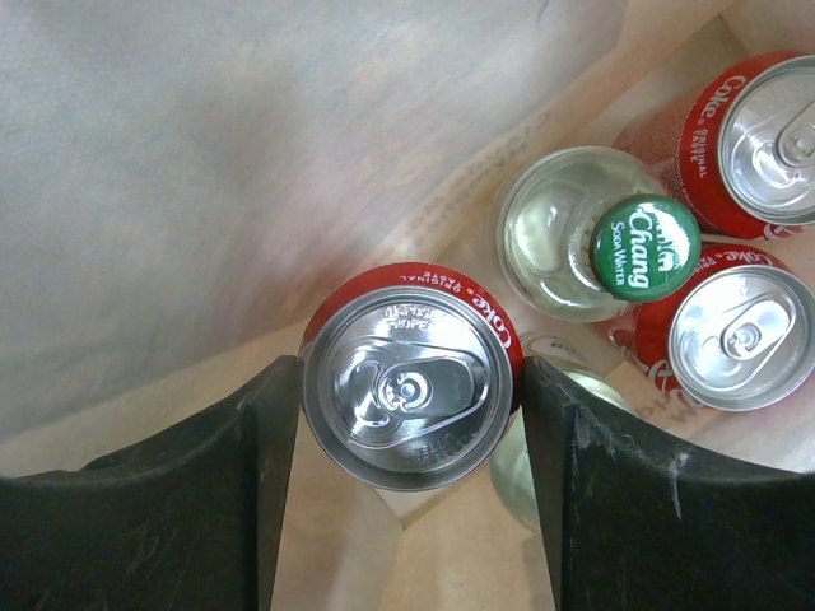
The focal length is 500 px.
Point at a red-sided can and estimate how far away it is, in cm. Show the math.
Location: (731, 145)
Edge pixels: (715, 79), (715, 233)
Size in pixels = 233 - 79 = 154 px
Actual size ≈ 5.5 cm
Depth = focal length * actual size / size in pixels = 500 * 5.5 / 154 = 17.9 cm
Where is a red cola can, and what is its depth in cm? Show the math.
Location: (411, 355)
Edge pixels: (411, 262), (411, 489)
Size in pixels = 489 - 262 = 227 px
Actual size ≈ 5.9 cm
Depth = focal length * actual size / size in pixels = 500 * 5.9 / 227 = 13.0 cm
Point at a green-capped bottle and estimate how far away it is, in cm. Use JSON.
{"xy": [592, 238], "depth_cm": 12.5}
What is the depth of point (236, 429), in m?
0.09
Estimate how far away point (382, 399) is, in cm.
12.8
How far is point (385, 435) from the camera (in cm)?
12.7
